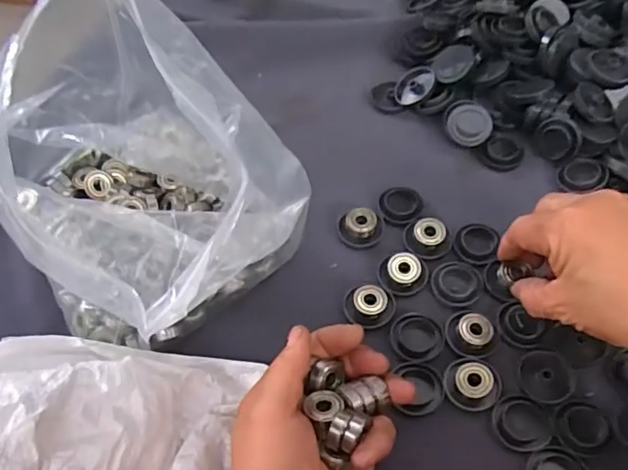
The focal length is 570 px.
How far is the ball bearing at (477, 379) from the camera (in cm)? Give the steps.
Edge pixels: (454, 381), (495, 381)
Physical span: about 2.5 cm
Apparent span = 495 - 454 = 41 px
Depth = focal length * physical span / apparent span = 570 * 2.5 / 41 = 34.8 cm
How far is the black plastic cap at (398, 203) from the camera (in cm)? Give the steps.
Edge pixels: (378, 204), (424, 204)
Physical span: about 3.4 cm
Apparent span = 424 - 378 = 46 px
Depth = focal length * physical span / apparent span = 570 * 3.4 / 46 = 42.1 cm
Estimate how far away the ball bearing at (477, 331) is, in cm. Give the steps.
Edge pixels: (456, 330), (494, 330)
Physical span: about 2.5 cm
Apparent span = 494 - 456 = 38 px
Depth = focal length * physical span / apparent span = 570 * 2.5 / 38 = 37.5 cm
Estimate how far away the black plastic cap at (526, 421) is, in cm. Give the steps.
Edge pixels: (492, 425), (552, 425)
Physical span: about 3.5 cm
Apparent span = 552 - 492 = 60 px
Depth = focal length * physical span / apparent span = 570 * 3.5 / 60 = 33.2 cm
